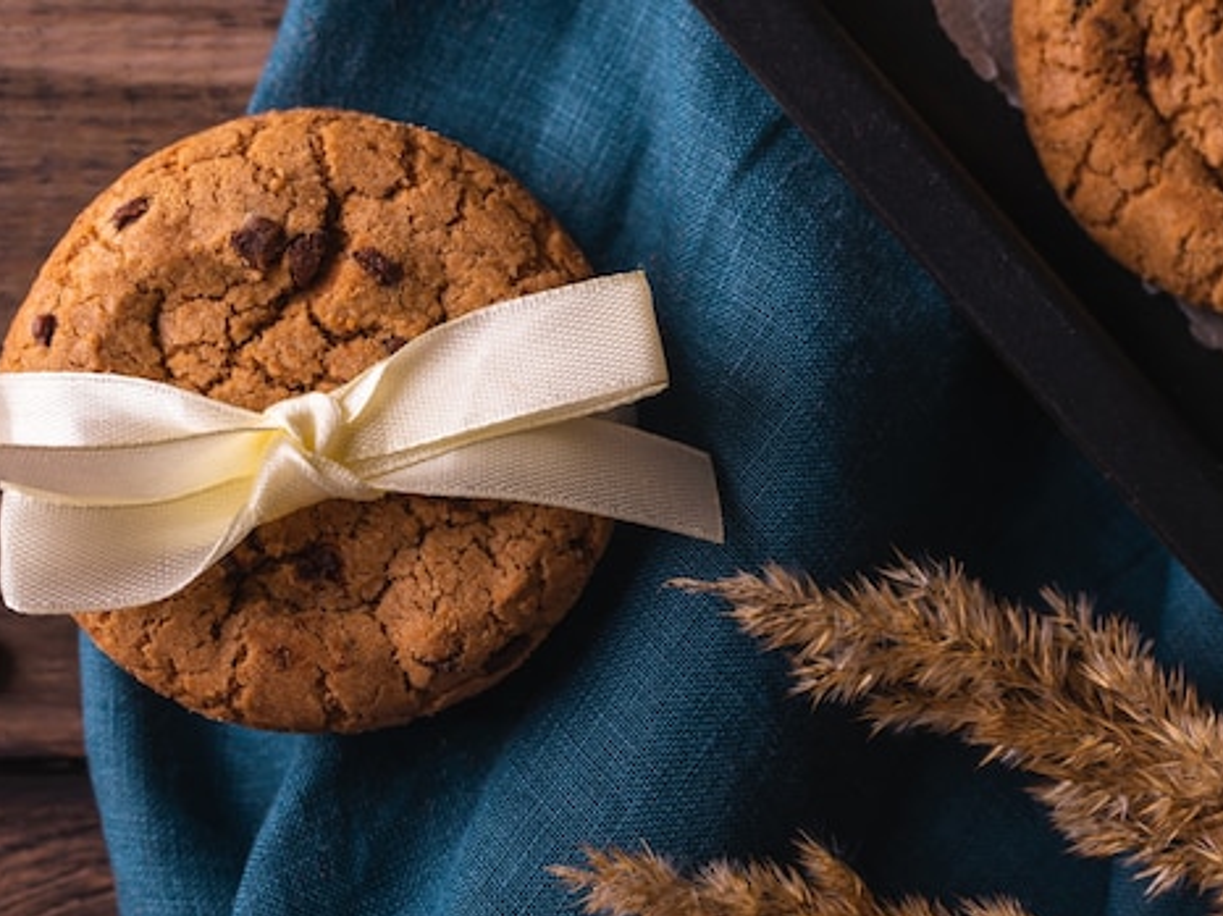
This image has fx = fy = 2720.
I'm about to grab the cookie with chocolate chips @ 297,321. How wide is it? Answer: 72mm
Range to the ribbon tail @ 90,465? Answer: 305mm
